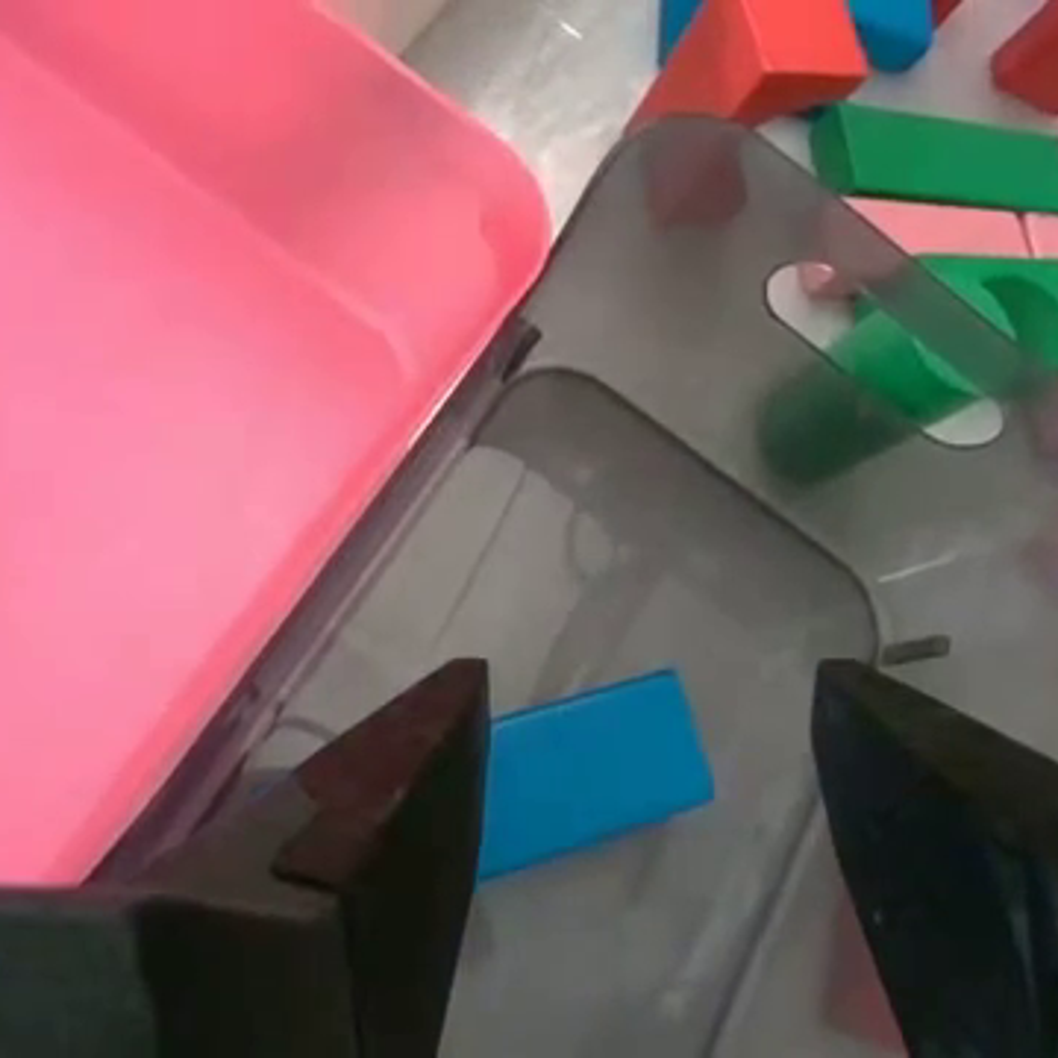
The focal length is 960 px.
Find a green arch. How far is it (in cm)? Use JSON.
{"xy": [1027, 304], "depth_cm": 26.8}
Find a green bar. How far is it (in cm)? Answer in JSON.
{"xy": [944, 154], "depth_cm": 29.0}
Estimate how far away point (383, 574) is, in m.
0.213
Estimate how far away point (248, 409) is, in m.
0.212
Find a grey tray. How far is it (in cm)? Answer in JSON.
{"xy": [762, 621], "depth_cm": 24.2}
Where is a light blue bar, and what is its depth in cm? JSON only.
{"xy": [586, 777], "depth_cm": 19.3}
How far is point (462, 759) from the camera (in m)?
0.089
